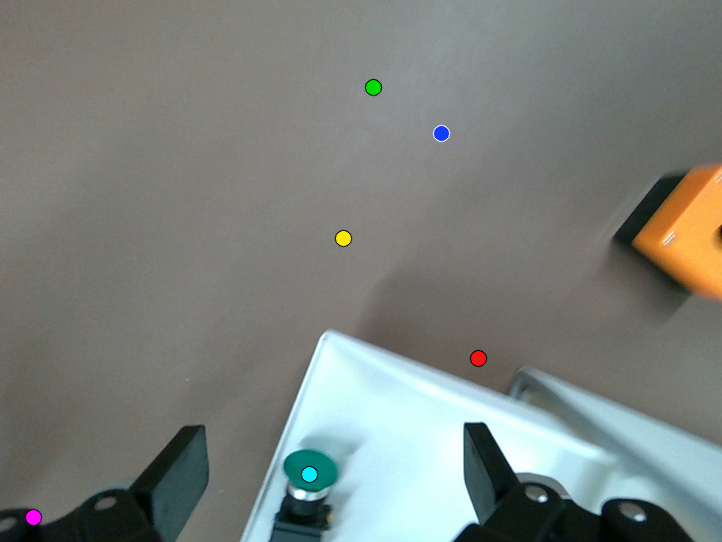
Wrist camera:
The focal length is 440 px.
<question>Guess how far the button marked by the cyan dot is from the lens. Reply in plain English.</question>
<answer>The button marked by the cyan dot appears at a camera distance of 0.287 metres.</answer>
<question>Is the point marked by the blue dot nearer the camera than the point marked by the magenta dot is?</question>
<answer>no</answer>
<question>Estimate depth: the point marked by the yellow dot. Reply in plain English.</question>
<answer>The camera depth at the point marked by the yellow dot is 0.380 metres.</answer>
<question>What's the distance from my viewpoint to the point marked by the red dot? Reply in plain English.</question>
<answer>The camera sees the point marked by the red dot at a depth of 0.394 metres.</answer>
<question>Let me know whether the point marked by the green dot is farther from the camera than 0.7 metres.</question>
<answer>no</answer>
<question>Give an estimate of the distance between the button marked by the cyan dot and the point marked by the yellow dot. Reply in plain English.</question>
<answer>The distance from the button marked by the cyan dot to the point marked by the yellow dot is 0.188 metres.</answer>
